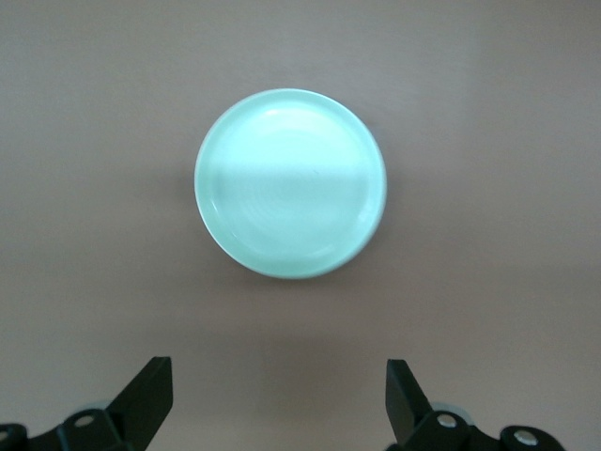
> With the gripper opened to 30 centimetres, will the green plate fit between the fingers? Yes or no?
yes
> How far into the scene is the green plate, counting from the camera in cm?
37.2
